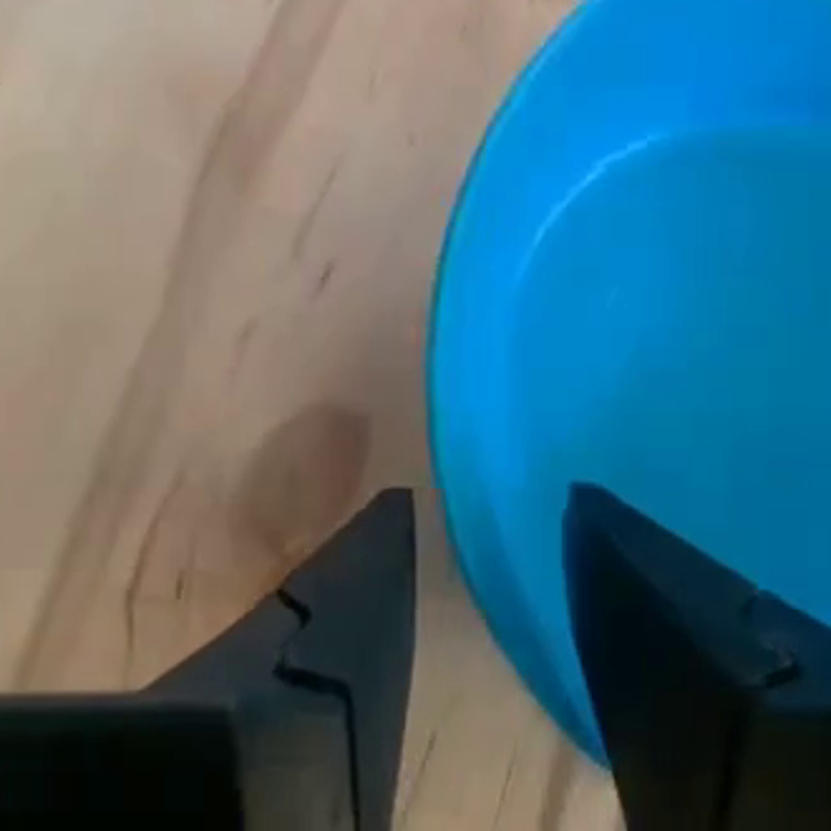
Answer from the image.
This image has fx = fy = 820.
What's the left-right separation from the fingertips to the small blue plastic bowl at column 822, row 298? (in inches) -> right 2.1 in
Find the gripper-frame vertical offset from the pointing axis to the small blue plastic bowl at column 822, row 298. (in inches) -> up 0.9 in
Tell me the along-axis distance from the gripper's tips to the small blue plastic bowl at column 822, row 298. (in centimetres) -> 2.9 cm
